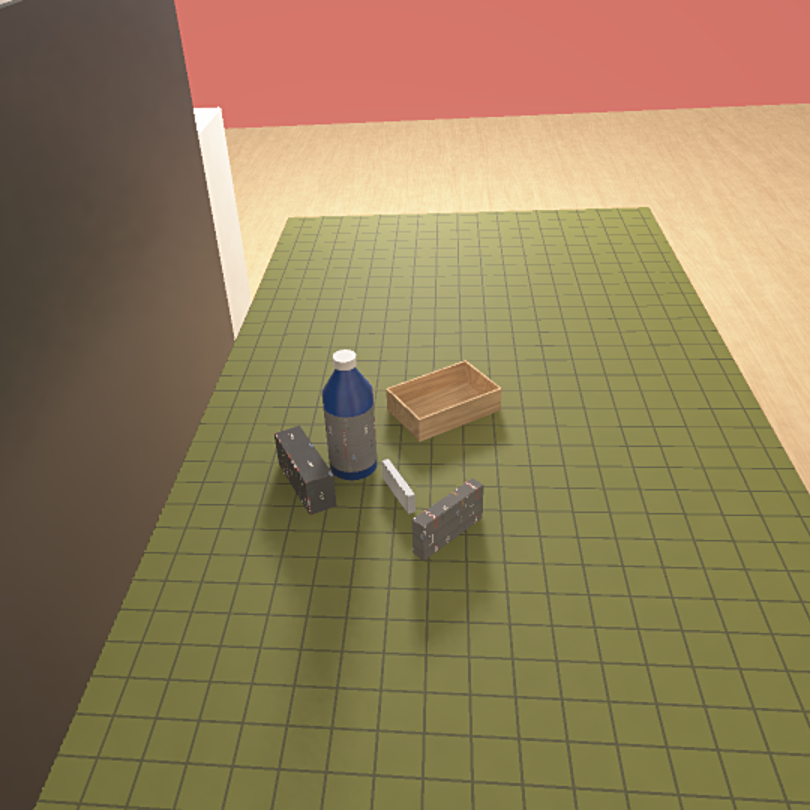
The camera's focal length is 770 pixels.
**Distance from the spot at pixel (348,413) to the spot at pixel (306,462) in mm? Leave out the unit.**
87

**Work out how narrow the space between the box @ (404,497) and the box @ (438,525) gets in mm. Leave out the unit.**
50

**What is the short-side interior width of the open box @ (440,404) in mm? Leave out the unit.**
90

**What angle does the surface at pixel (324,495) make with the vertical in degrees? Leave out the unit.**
0

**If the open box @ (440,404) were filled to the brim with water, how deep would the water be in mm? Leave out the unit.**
37

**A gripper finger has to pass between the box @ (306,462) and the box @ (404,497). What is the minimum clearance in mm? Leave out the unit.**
78

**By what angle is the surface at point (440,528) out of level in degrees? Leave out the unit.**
90

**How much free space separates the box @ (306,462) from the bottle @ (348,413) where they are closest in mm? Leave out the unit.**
22

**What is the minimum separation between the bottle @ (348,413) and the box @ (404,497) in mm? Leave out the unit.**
18

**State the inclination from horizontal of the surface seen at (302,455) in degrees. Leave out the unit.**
0

